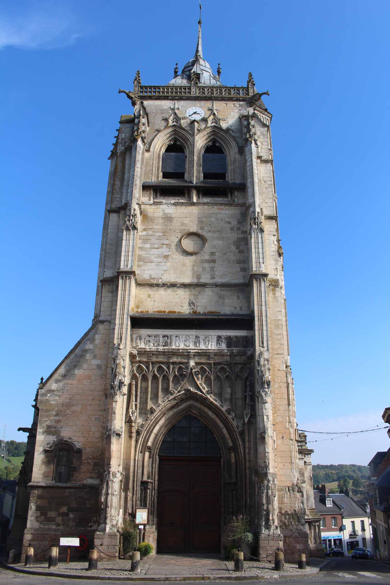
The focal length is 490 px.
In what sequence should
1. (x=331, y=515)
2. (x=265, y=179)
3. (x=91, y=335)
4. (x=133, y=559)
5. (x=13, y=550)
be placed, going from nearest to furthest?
(x=133, y=559) → (x=13, y=550) → (x=91, y=335) → (x=265, y=179) → (x=331, y=515)

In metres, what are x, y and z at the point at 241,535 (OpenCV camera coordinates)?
(1.29, 6.65, 13.38)

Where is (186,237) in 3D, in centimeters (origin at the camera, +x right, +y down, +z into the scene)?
(-32, -212, 1877)

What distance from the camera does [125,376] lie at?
15.2 m

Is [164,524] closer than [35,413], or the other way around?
[164,524]

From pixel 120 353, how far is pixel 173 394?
6.99 ft

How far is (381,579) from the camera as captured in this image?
12.1m

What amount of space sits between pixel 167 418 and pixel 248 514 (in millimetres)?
3728

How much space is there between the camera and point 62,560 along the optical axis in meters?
13.3

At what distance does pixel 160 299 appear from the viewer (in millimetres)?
17438

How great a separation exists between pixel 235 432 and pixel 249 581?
4758 mm

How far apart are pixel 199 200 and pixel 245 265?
3.41 m

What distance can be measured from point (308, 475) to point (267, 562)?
7.83 meters

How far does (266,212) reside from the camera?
18984 mm

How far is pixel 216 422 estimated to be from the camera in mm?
15602

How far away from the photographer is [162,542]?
14742mm

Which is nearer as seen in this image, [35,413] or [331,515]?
[35,413]

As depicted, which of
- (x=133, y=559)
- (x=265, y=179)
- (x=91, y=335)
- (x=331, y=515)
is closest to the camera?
(x=133, y=559)

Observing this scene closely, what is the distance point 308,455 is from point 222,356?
7.63 meters

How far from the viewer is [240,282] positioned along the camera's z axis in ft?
58.4

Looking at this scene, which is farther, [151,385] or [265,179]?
[265,179]

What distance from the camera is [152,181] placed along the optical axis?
781 inches

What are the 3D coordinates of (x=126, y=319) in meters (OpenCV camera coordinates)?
(-2.24, 0.87, 15.92)
